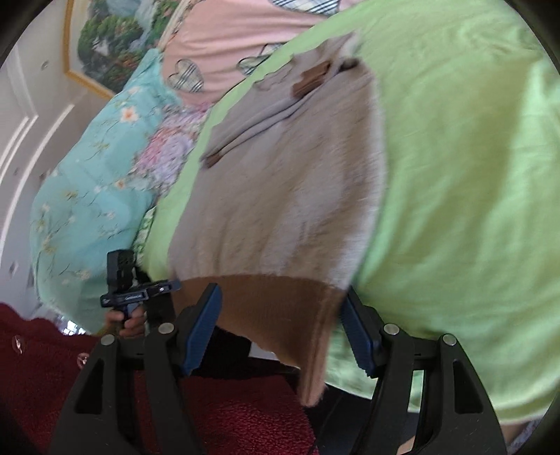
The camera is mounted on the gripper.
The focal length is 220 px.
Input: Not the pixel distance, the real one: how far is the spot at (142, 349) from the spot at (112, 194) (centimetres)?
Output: 84.6 cm
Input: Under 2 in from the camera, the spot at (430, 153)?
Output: No
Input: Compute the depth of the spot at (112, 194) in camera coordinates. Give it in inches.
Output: 25.3 in
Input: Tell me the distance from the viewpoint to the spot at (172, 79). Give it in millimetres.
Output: 676 mm
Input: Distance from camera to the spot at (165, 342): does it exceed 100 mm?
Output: No
